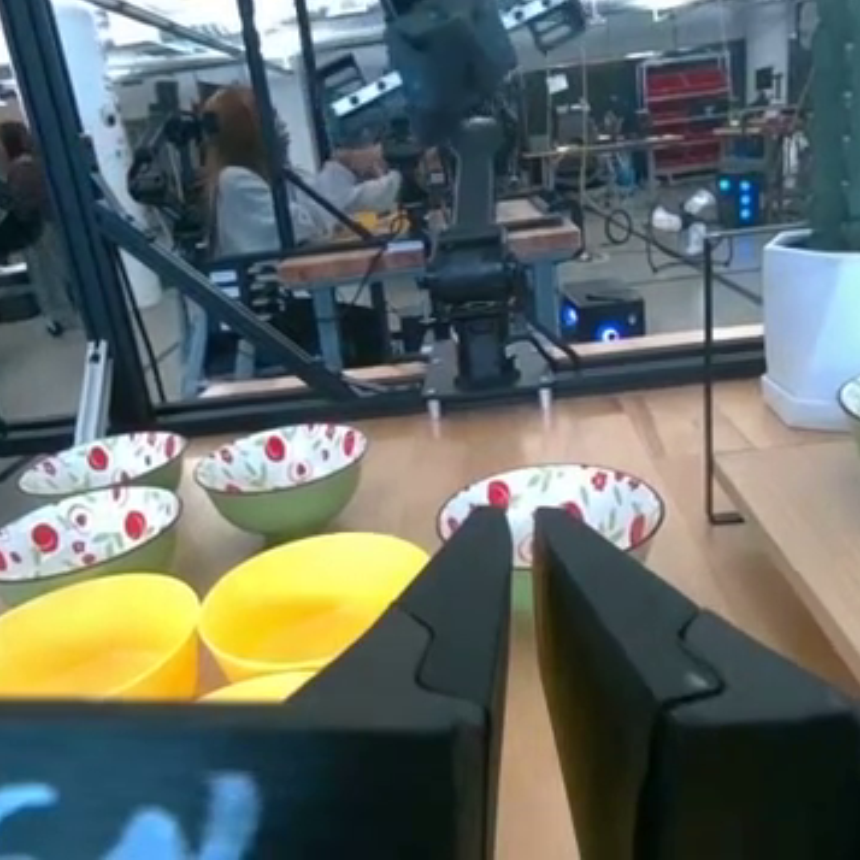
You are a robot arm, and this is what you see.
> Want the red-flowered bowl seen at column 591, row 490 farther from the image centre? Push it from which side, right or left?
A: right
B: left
B
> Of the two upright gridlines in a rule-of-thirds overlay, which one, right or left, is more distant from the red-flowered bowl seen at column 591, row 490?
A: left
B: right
A
